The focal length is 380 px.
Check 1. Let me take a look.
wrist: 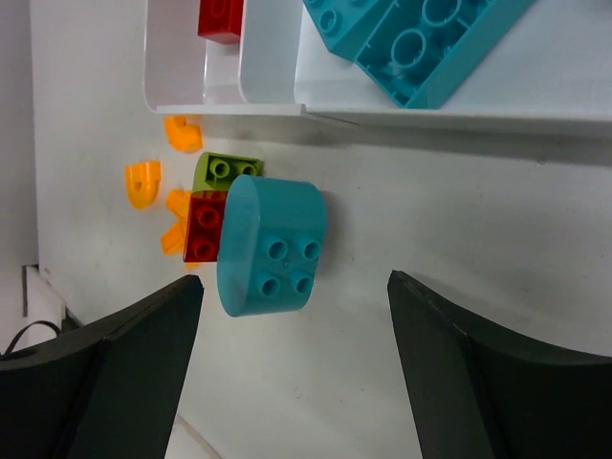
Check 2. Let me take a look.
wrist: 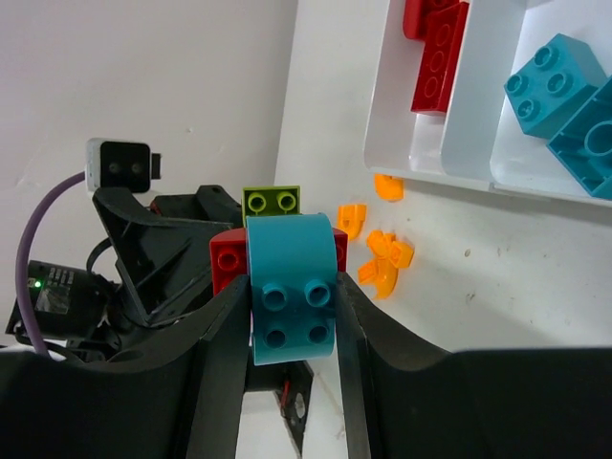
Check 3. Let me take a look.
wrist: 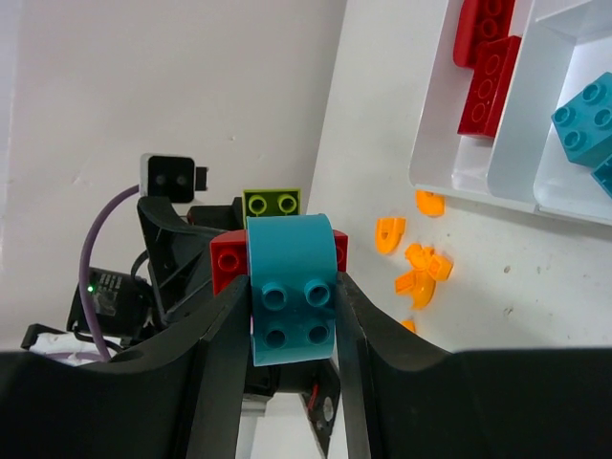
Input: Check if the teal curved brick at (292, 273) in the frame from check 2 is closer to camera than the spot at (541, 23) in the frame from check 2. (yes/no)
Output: yes
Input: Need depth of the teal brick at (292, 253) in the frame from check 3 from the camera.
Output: 5.4 inches.
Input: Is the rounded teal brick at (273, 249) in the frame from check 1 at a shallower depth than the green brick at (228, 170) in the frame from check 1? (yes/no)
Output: yes
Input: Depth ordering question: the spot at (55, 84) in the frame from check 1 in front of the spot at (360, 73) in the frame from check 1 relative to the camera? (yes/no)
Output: no
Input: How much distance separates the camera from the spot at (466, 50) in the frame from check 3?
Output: Approximately 10.5 inches.
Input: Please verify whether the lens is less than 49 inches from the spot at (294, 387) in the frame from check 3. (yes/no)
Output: yes
